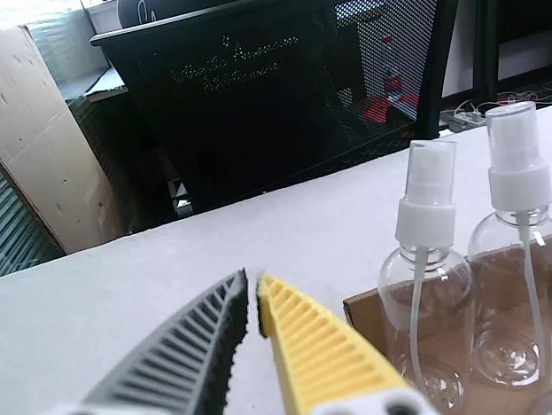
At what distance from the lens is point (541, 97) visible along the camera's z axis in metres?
2.017

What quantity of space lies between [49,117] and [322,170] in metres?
0.941

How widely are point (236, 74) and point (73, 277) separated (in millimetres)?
337

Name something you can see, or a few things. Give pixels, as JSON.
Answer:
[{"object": "black mesh chair", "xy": [283, 91]}]

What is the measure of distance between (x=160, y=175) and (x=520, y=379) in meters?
1.689

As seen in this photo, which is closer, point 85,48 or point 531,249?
point 531,249

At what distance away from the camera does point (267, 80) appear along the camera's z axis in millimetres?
584

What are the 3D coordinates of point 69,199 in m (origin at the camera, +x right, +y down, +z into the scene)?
(-0.607, -0.025, 1.180)

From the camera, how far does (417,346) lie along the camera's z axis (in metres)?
0.196

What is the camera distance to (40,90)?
47.68 inches

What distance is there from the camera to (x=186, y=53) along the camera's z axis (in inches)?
20.98

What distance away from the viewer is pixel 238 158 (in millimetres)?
667

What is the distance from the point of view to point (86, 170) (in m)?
1.330

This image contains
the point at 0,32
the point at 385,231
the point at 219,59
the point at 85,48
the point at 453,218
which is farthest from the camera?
the point at 85,48

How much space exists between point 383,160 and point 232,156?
0.913 feet

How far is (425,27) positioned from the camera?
575 millimetres

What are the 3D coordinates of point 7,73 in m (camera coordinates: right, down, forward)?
(-0.717, -0.359, 1.067)

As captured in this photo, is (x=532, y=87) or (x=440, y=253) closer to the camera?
(x=440, y=253)
